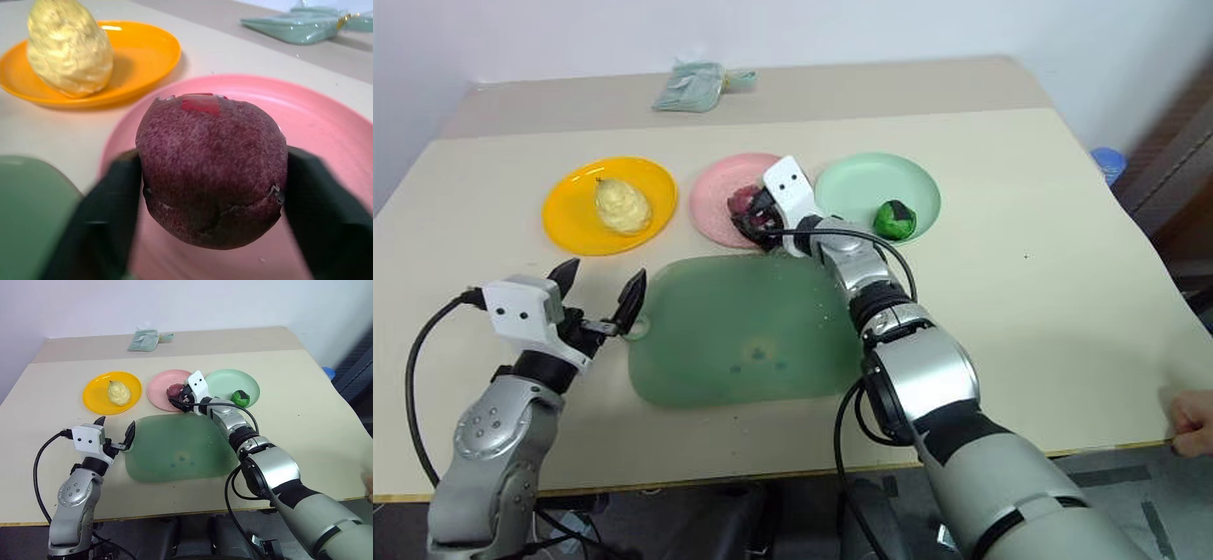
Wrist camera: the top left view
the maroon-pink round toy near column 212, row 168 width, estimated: 50 mm.
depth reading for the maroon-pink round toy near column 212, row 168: 70 mm.
